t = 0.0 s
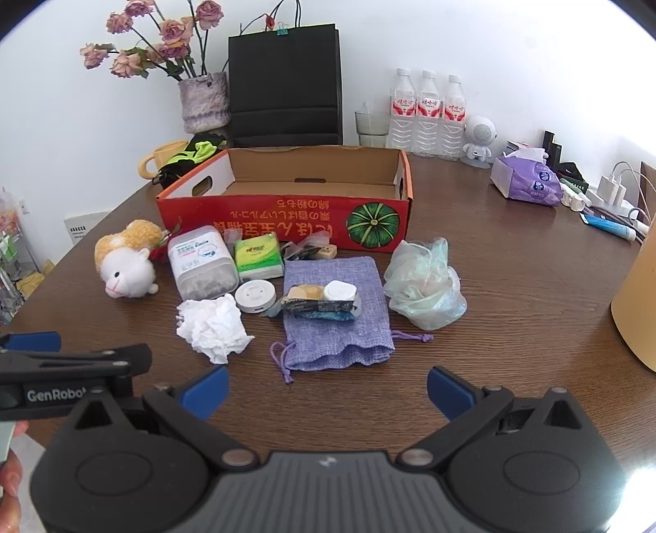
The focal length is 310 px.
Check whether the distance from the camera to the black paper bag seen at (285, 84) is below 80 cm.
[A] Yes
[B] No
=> A
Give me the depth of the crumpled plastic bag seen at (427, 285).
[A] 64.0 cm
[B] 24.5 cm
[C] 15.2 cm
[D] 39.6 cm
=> B
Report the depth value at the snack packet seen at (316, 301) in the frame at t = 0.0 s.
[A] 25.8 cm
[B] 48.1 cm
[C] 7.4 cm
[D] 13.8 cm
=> A
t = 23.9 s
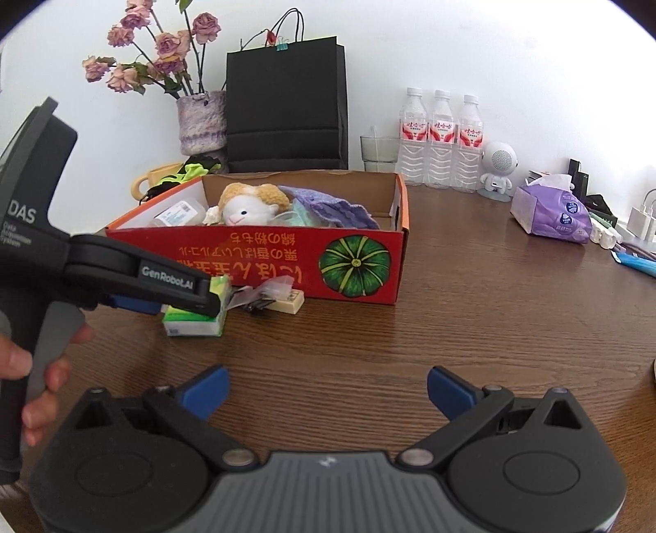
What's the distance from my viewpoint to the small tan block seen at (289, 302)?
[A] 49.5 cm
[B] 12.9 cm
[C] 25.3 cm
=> C
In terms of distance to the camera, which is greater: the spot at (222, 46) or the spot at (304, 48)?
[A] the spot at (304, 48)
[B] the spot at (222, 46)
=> B
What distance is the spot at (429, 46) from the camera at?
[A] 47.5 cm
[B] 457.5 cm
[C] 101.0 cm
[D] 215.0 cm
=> A
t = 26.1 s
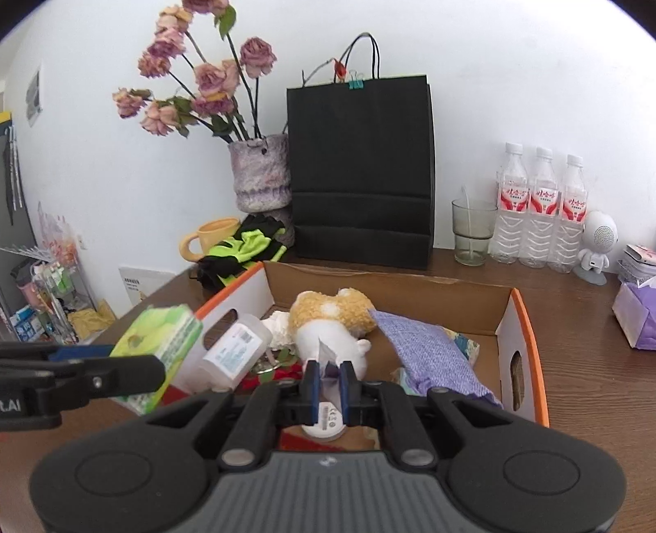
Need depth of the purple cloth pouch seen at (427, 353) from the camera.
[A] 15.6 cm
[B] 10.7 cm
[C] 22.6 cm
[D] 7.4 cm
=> C
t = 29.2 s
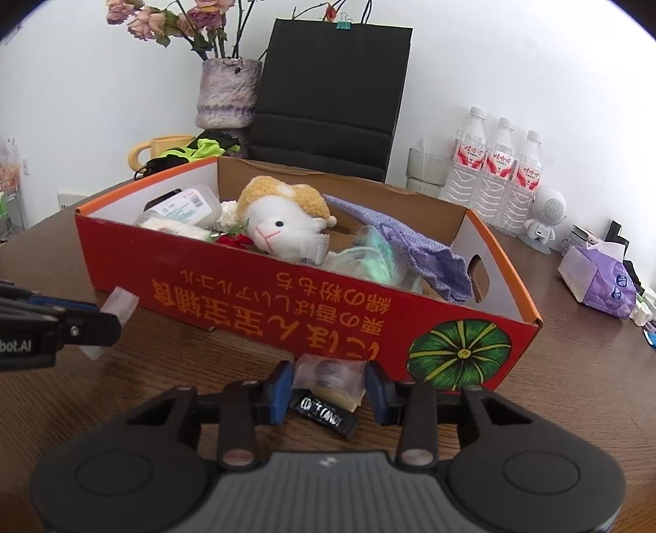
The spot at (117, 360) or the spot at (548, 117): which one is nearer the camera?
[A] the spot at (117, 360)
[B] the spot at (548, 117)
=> A
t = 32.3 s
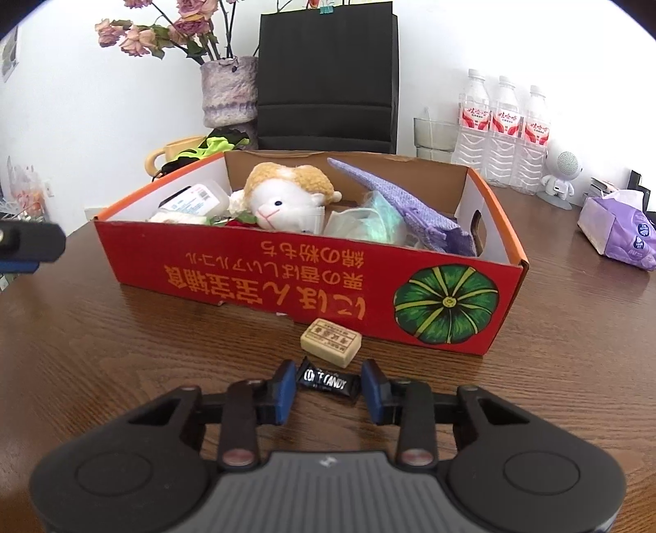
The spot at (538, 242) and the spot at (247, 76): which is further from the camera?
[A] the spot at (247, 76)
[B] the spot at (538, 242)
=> A
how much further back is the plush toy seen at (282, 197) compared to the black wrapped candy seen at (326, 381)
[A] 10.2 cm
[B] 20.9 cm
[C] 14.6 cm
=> A
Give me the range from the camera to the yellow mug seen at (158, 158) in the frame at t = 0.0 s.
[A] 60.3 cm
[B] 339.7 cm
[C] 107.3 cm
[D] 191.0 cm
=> A
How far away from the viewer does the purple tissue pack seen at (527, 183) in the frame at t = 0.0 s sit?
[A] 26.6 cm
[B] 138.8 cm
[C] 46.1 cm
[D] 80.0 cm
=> C
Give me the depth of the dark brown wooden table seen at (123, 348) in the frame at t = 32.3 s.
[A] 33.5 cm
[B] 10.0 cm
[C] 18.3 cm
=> C
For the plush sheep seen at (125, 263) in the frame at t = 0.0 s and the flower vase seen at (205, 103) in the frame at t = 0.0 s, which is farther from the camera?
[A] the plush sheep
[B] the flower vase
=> B
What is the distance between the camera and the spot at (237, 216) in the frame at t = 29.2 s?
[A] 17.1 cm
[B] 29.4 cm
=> B
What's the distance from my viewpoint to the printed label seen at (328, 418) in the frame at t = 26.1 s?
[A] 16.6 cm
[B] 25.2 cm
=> B
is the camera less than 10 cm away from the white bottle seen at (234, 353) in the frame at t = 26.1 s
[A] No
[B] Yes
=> A
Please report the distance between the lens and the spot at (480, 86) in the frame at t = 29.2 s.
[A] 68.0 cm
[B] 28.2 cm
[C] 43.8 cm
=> C
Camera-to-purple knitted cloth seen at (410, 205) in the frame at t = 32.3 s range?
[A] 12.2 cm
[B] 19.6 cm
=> B
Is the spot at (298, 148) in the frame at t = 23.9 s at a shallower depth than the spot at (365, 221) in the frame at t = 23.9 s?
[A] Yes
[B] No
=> B
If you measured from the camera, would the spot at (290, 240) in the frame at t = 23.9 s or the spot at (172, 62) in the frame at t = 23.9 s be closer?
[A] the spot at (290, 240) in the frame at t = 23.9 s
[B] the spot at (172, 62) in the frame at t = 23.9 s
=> A
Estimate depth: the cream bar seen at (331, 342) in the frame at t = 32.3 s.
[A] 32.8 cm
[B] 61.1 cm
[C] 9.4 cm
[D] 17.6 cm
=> D
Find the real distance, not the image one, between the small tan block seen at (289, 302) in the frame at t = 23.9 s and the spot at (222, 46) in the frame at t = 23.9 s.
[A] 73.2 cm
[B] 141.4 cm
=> A
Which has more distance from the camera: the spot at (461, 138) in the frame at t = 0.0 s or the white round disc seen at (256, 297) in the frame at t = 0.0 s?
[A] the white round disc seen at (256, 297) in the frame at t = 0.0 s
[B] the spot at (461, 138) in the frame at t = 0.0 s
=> B
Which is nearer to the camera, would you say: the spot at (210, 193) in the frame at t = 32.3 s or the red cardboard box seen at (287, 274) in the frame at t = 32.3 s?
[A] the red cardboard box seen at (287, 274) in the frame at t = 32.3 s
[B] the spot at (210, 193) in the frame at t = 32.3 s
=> A
